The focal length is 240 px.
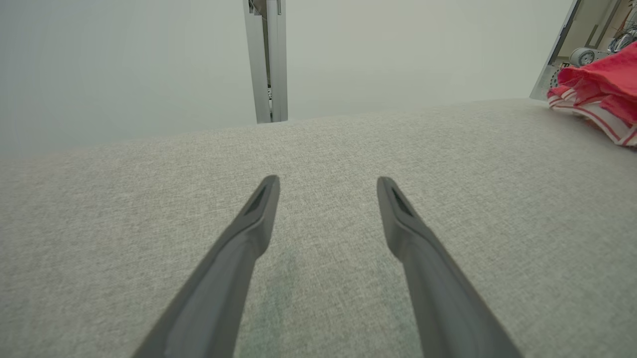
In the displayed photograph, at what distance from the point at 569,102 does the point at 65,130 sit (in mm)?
867

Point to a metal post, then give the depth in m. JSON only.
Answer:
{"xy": [278, 66], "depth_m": 0.535}

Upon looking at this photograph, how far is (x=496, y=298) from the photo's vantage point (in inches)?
4.32

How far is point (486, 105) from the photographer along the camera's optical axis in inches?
14.94

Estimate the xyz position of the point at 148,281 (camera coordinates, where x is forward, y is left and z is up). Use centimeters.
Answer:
(10.9, 7.9, -5.2)

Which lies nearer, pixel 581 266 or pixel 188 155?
pixel 581 266

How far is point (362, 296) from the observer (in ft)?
0.35

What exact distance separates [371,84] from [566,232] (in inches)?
22.07

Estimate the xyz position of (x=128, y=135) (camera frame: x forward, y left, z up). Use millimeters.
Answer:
(498, 403, 72)

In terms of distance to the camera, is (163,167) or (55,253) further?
(163,167)

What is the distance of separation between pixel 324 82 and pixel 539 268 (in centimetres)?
54.9

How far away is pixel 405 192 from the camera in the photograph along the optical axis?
0.558 ft

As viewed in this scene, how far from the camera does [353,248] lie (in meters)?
0.13

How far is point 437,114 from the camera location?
0.33 m

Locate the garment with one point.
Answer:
[597, 89]

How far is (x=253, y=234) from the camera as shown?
7.7 centimetres

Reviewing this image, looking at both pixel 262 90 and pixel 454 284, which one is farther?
pixel 262 90

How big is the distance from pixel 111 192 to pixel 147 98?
1.346 feet

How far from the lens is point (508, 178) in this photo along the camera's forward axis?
191mm
